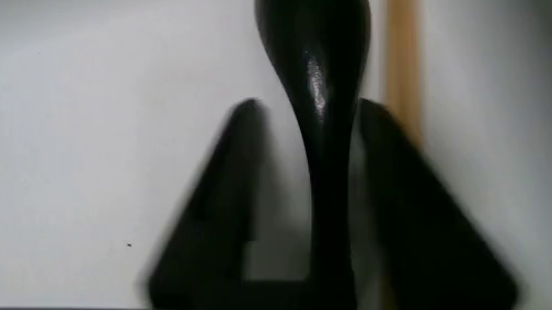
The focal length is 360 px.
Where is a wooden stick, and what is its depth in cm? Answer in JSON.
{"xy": [402, 24], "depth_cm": 13.3}
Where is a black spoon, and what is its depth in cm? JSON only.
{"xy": [314, 24], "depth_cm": 11.3}
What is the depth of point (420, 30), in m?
0.13
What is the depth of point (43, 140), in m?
0.13
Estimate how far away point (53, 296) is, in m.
0.12
